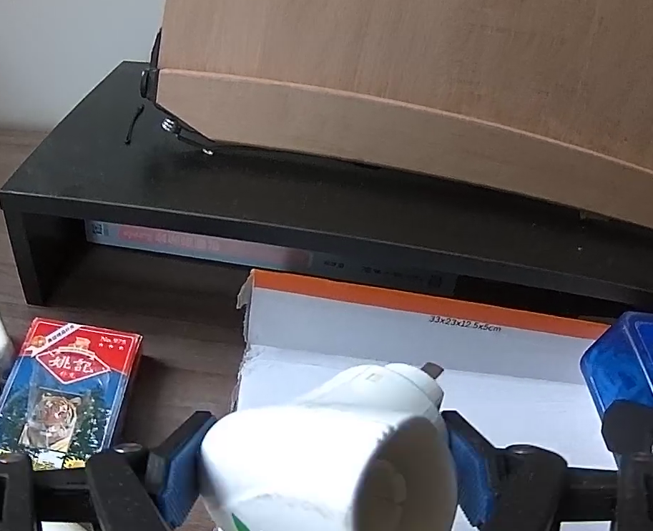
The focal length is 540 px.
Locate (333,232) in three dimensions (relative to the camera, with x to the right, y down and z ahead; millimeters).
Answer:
(3, -15, 245)

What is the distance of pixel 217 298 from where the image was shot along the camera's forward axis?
11.97 inches

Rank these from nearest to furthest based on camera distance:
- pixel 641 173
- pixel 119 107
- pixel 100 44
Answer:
pixel 641 173 → pixel 119 107 → pixel 100 44

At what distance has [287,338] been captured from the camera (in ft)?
0.90

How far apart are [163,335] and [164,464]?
183 mm

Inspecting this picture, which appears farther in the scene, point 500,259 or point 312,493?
point 500,259

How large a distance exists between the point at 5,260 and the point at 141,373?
13.3cm

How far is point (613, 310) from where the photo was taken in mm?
278

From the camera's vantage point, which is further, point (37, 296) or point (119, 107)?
point (119, 107)

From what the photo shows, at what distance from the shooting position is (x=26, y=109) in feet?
1.38

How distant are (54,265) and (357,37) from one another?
21.0 centimetres

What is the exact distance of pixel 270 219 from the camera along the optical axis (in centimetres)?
24.4

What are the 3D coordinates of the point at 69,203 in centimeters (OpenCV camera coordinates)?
(-12.2, -3.1, 23.2)

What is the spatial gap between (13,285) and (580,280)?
0.32 meters

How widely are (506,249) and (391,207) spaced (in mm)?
62

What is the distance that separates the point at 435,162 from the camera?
0.917 feet

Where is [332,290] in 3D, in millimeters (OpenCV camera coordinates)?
(3, 12, 257)

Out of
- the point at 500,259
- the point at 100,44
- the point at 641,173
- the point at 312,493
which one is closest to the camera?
the point at 312,493

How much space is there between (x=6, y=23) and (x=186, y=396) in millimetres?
369

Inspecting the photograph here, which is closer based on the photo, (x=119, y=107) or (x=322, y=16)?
(x=322, y=16)

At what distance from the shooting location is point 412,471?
0.11 meters

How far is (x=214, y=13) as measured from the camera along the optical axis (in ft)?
0.84

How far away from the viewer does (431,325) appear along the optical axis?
0.877 feet
